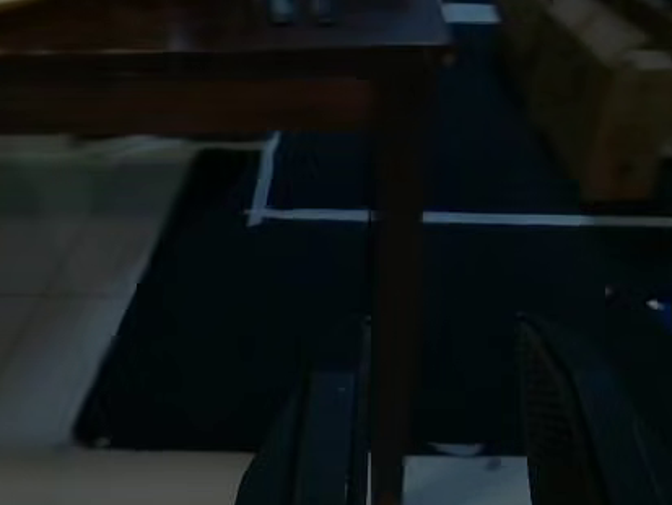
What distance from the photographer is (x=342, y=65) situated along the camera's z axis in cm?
47.4

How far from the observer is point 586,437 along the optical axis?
75 millimetres

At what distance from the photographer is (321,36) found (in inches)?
18.77

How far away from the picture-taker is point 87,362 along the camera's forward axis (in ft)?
3.608

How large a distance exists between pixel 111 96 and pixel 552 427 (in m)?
0.474

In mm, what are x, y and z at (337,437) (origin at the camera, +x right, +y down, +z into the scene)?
(0, 21, 76)

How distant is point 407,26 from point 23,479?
0.818 m

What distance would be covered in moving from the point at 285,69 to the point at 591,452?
436 mm

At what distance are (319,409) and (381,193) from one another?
1.541 ft

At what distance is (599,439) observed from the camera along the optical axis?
0.073 m

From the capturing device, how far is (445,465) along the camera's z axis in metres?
0.933

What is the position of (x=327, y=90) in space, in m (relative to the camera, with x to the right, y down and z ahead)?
(-0.006, -0.120, 0.487)

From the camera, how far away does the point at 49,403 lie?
1.036 m

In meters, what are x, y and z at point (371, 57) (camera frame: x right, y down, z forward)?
(0.026, -0.140, 0.470)

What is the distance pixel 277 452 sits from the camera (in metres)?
0.076

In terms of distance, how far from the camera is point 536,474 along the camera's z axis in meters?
0.093

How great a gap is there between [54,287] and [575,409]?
1.288m
